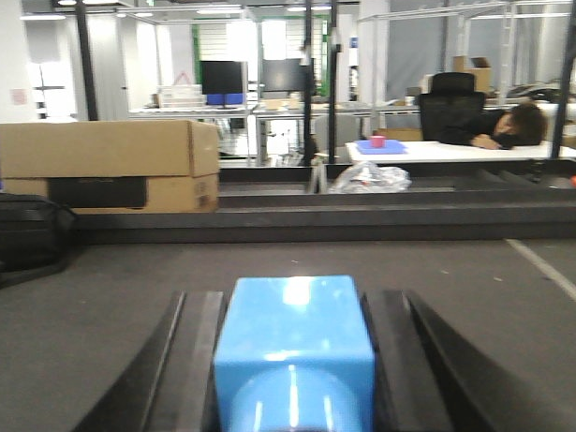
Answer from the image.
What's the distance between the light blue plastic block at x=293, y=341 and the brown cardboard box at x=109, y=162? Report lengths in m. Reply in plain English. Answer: Just about 1.072 metres.
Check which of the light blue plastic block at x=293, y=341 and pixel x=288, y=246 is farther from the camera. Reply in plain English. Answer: Probably pixel x=288, y=246.
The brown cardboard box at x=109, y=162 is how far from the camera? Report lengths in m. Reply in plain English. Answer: Looks like 1.064 metres.
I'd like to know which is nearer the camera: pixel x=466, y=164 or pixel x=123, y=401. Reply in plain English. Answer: Pixel x=123, y=401 is closest.
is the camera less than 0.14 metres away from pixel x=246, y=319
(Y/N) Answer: Y
